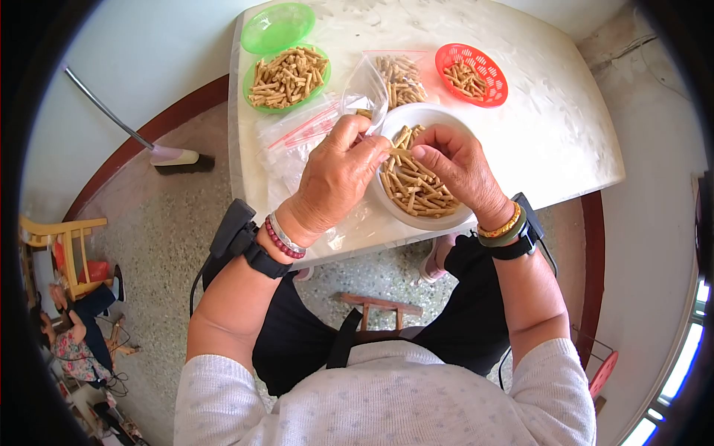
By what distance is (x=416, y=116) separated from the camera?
33.8cm

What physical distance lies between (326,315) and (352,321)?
0.381 metres

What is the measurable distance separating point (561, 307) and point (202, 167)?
1.138 m

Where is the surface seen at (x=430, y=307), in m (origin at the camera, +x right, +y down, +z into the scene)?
(0.255, 0.309, 0.839)

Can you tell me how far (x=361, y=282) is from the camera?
2.668 ft

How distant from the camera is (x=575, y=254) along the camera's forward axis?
91.5cm

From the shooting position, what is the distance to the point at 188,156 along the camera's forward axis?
62.4 cm

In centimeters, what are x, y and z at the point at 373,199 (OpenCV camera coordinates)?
(1.3, -4.7, 37.2)

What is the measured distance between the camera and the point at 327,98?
345 millimetres

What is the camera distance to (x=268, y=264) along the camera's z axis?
9.39 inches

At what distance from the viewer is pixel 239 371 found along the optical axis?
191mm

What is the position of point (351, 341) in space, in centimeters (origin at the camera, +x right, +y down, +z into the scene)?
(-2.6, 20.2, 37.7)

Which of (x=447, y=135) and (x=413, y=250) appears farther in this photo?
(x=413, y=250)

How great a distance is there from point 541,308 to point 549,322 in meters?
0.030

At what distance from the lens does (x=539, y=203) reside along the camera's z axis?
1.313ft

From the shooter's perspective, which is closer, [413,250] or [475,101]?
[475,101]

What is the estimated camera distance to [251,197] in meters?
0.363

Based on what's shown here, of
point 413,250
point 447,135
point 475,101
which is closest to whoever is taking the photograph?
point 447,135

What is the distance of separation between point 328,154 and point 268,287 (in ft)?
0.582

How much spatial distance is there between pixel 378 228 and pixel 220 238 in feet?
0.796

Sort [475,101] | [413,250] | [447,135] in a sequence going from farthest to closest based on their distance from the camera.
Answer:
[413,250]
[475,101]
[447,135]

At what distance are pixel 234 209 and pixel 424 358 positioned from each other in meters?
0.364
